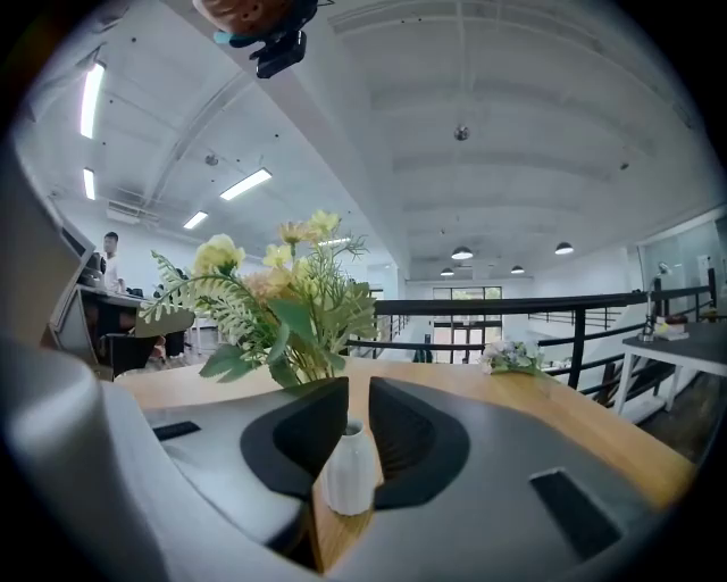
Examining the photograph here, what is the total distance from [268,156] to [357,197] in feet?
6.998

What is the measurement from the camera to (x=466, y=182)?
302.2cm

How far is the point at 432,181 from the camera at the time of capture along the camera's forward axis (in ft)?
10.400

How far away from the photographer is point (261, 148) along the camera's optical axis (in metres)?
2.234

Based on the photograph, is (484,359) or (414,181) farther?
(414,181)

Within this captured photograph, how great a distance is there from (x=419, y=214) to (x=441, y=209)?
59.4 cm

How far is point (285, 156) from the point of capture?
254.2cm

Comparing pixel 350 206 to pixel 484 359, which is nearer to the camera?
pixel 484 359

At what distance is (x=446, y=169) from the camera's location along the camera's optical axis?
280.7cm

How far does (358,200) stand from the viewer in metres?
2.184

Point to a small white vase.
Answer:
[349, 468]

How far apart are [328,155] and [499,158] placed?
3231 mm

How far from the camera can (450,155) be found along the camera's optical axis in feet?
8.003

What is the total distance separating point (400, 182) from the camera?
329.9 centimetres

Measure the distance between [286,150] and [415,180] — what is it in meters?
2.604

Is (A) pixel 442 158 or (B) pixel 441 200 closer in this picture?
(A) pixel 442 158

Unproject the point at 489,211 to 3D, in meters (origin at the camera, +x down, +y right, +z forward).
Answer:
(-2.203, 3.418, 3.814)

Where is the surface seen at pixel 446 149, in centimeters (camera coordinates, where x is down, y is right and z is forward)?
(-253.0, 147.3, 233.1)
